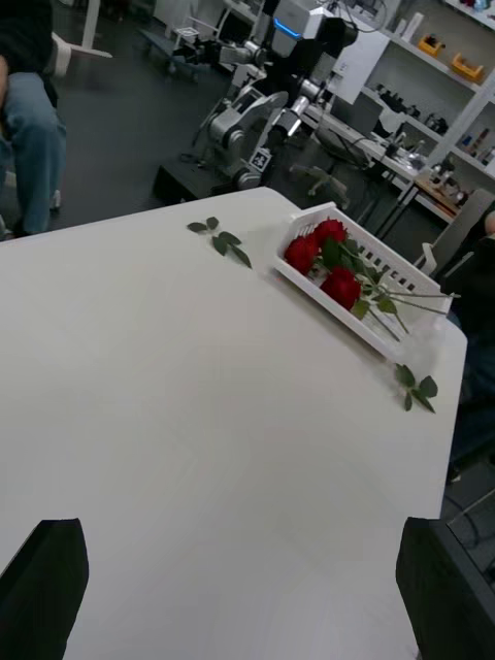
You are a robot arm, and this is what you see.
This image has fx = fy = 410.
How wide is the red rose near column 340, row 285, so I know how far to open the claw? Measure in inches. 2.9 inches.
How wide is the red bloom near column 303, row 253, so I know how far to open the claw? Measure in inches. 2.4 inches.
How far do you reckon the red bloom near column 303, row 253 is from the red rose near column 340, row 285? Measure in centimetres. 10.9 centimetres.
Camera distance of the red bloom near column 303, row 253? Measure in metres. 0.852 metres.
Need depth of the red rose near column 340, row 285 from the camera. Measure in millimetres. 805 millimetres.
